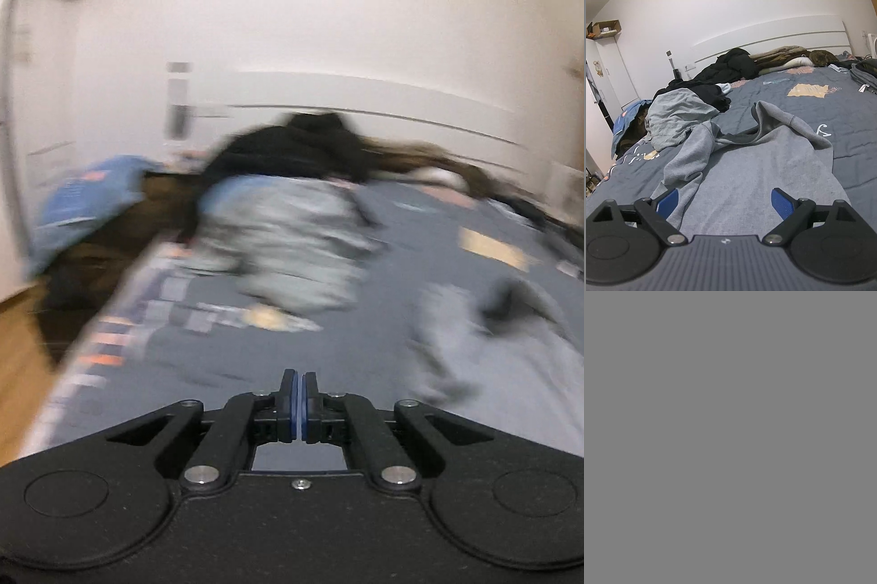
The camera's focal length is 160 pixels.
Input: Of the two, the white headboard at (771, 38) and the grey sweatshirt at (749, 165), which one is farther back?
Output: The white headboard.
Input: How much farther off is the crumpled light grey garment at (675, 114) than the point at (767, 184)?
Output: 343 mm.
Input: How far is the point at (772, 111) beyond the point at (815, 262) as seen from the camera?
Output: 340 mm.
Input: Compare the depth of the blue-grey bed cover at (861, 125) and the point at (770, 25); which is closer to the camera?
Output: The blue-grey bed cover at (861, 125).
Input: Is the point at (797, 260) nearer to the camera than the point at (731, 47), or the other way round?
Output: The point at (797, 260).
Input: Find the depth of the point at (705, 221).
Output: 275 mm.
